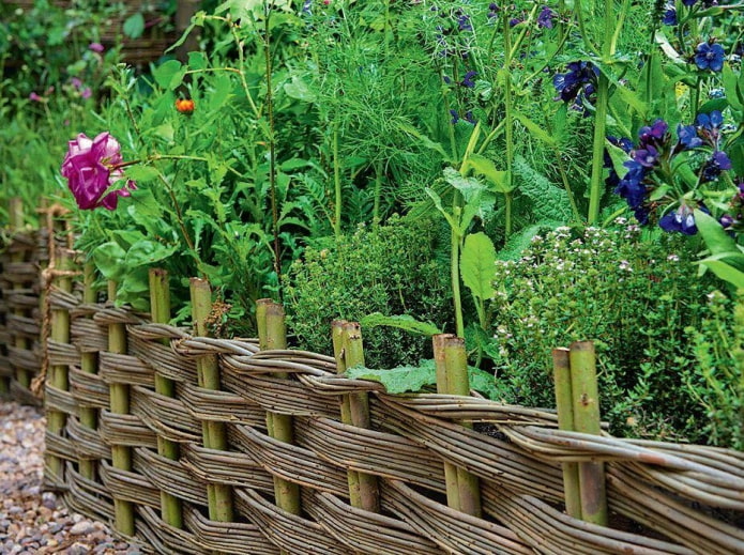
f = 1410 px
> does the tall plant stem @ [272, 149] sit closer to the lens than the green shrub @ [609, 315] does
No.
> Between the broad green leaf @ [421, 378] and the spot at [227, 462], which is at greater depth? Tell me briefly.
The spot at [227, 462], I'd say.
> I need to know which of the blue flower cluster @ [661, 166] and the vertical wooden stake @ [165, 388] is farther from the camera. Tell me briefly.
The vertical wooden stake.
